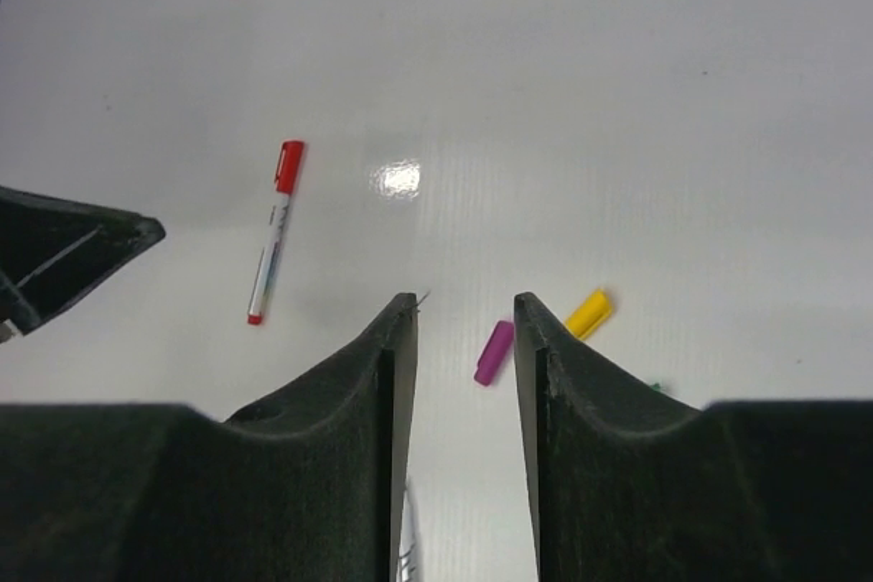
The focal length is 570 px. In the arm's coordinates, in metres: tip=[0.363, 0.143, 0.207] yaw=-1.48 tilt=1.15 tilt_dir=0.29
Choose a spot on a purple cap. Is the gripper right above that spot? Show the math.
Purple cap: pixel (498, 344)
Where the gripper would land: (610, 337)
Gap right in the picture ≈ -0.064 m
Gap up in the picture ≈ -0.002 m
Picture right, in the arm's axes = (cos(yaw), sin(yaw)) = (cos(-1.48), sin(-1.48)) = (0.091, -0.996)
Picture up, in the arm's axes = (-sin(yaw), cos(yaw)) = (0.996, 0.091)
Move = gap right * picture right + gap up * picture up = -0.064 * (0.091, -0.996) + (-0.002) * (0.996, 0.091) = (-0.008, 0.064) m
New position = tip + move = (0.363, 0.143) + (-0.008, 0.064) = (0.355, 0.207) m
Length of the move = sqrt((-0.008)^2 + 0.064^2) = 0.064 m
Lined up (within 0.02 m)? 0.064 >= 0.02, so no
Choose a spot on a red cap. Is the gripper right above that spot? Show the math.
Red cap: pixel (292, 150)
Where the gripper would land: (610, 337)
Gap right in the picture ≈ -0.226 m
Gap up in the picture ≈ 0.145 m
Picture right, in the arm's axes = (cos(yaw), sin(yaw)) = (cos(-1.48), sin(-1.48)) = (0.091, -0.996)
Picture up, in the arm's axes = (-sin(yaw), cos(yaw)) = (0.996, 0.091)
Move = gap right * picture right + gap up * picture up = -0.226 * (0.091, -0.996) + 0.145 * (0.996, 0.091) = (0.124, 0.238) m
New position = tip + move = (0.363, 0.143) + (0.124, 0.238) = (0.487, 0.381) m
Length of the move = sqrt(0.124^2 + 0.238^2) = 0.268 m
Lined up (within 0.02 m)? 0.268 >= 0.02, so no
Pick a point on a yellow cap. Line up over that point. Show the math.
Yellow cap: pixel (598, 308)
Where the gripper would land: (610, 337)
Gap right in the picture ≈ -0.005 m
Gap up in the picture ≈ 0.016 m
Picture right, in the arm's axes = (cos(yaw), sin(yaw)) = (cos(-1.48), sin(-1.48)) = (0.091, -0.996)
Picture up, in the arm's axes = (-sin(yaw), cos(yaw)) = (0.996, 0.091)
Move = gap right * picture right + gap up * picture up = -0.005 * (0.091, -0.996) + 0.016 * (0.996, 0.091) = (0.015, 0.006) m
New position = tip + move = (0.363, 0.143) + (0.015, 0.006) = (0.378, 0.149) m
Length of the move = sqrt(0.015^2 + 0.006^2) = 0.016 m
Lined up to begin with (within 0.02 m)? 0.016 < 0.02, so yes
